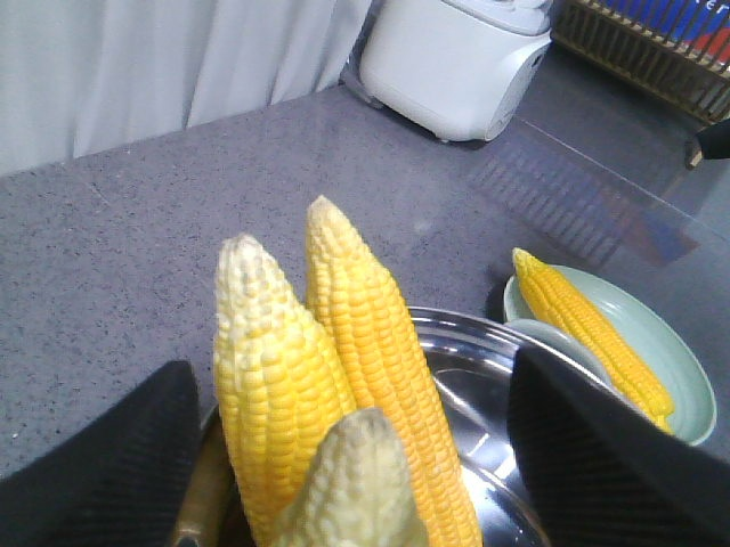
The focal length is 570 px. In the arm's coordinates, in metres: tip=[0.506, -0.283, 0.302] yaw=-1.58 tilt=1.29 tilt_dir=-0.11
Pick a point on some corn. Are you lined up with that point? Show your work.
Corn: at (282, 388)
Spot straight below the gripper: (351, 393)
Error right in the image ≈ -0.006 m
Error up in the image ≈ 0.031 m
Image right, in the arm's axes = (cos(yaw), sin(yaw)) = (cos(-1.58), sin(-1.58)) = (-0.009, -1.000)
Image up, in the arm's axes = (-sin(yaw), cos(yaw)) = (1.000, -0.009)
Move = error right × image right + error up × image up = -0.006 × (-0.009, -1.000) + 0.031 × (1.000, -0.009) = (0.031, 0.006) m
Goal = tip + move = (0.506, -0.283) + (0.031, 0.006) = (0.537, -0.277) m
Distance to move = √(0.031² + 0.006²) = 0.032 m
Lined up (within 0.02 m)? 0.032 ≥ 0.02, so no
